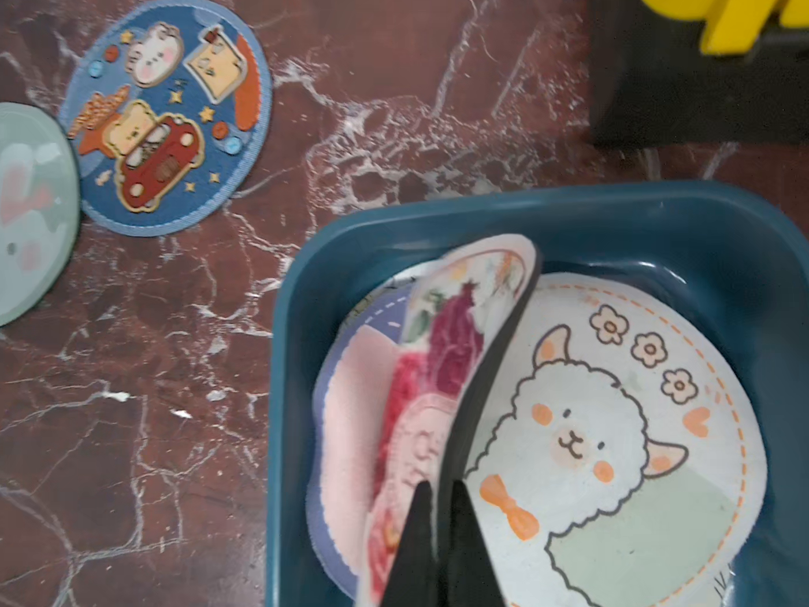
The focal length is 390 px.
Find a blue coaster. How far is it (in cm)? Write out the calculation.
Location: (164, 114)
Edges: (140, 6), (197, 221)
Size in pixels = √((197 - 140)² + (221 - 6)²) = 222 px
Actual size ≈ 18.3 cm
Distance = focal length × actual size / size in pixels = 390 × 18.3 / 222 = 32.1 cm
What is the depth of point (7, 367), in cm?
29.5
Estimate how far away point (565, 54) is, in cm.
26.8
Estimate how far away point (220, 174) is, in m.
0.288
